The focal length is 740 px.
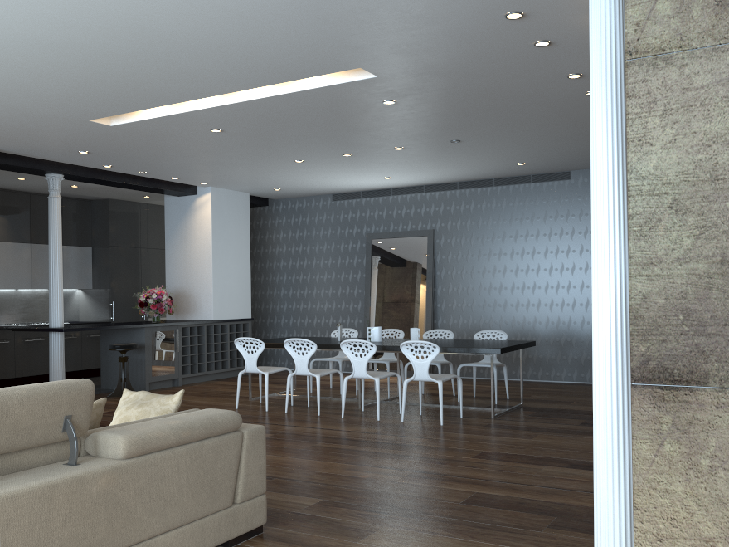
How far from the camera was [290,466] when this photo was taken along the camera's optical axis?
5.53 metres

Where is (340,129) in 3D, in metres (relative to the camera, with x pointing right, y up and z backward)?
(-0.25, 1.48, -7.63)

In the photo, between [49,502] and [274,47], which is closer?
[49,502]

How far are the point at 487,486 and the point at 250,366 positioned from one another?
13.5 feet

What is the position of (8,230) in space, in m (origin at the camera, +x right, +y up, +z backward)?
(-5.46, 0.66, -11.30)

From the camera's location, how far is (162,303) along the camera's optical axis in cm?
1065

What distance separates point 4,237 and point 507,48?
8.93 meters

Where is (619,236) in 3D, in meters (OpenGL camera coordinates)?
(1.07, 0.16, -3.09)

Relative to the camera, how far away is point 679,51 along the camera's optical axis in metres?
2.23

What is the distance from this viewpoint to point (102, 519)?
9.96 feet

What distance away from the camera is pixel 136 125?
7.30 metres

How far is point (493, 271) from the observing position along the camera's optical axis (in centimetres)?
1097

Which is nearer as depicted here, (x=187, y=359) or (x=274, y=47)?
(x=274, y=47)

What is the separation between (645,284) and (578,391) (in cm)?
761

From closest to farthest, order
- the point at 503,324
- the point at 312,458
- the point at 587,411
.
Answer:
1. the point at 312,458
2. the point at 587,411
3. the point at 503,324

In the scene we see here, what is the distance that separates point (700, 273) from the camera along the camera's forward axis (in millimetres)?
2182

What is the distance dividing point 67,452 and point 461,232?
8615 mm

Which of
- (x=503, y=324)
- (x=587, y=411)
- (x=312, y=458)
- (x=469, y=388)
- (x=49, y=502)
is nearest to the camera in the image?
(x=49, y=502)

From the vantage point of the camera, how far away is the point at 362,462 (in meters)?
5.63

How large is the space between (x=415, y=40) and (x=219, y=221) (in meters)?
7.06

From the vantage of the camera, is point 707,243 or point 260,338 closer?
point 707,243

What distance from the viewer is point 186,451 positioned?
11.4ft

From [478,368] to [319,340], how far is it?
3.07m
